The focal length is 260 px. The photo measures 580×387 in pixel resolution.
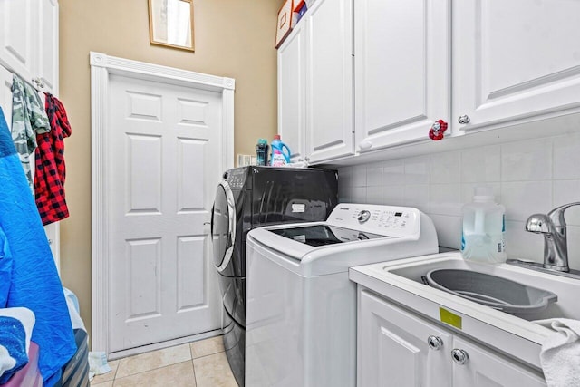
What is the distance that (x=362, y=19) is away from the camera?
1268mm

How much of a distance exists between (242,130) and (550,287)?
2.08 meters

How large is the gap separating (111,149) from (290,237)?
62.2 inches

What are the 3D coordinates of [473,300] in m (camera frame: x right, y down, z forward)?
(0.47, 0.27, 0.67)

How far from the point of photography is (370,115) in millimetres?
1246

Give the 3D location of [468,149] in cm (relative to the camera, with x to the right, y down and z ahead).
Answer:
(79, -19, 115)

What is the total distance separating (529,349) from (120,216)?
7.37 ft

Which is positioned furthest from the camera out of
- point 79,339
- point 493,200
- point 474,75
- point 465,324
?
point 79,339

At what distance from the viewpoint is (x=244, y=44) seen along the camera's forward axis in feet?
7.42

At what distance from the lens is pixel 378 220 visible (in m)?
1.33

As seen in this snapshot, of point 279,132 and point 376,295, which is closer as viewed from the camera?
point 376,295

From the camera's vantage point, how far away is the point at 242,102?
2.26m

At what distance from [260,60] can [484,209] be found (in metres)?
2.09

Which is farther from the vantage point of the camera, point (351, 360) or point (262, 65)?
point (262, 65)

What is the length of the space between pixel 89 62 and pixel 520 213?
260cm

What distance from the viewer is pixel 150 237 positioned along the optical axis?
2.00 metres

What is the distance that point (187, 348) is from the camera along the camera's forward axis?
2016 millimetres

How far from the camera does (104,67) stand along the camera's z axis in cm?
181

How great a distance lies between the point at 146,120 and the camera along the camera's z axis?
78.8 inches

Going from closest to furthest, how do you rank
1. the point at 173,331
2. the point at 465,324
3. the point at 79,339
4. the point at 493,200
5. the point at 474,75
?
the point at 465,324 < the point at 474,75 < the point at 493,200 < the point at 79,339 < the point at 173,331

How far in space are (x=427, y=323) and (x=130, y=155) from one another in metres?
2.12

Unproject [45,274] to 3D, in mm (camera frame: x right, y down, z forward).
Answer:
(-899, 297, 953)
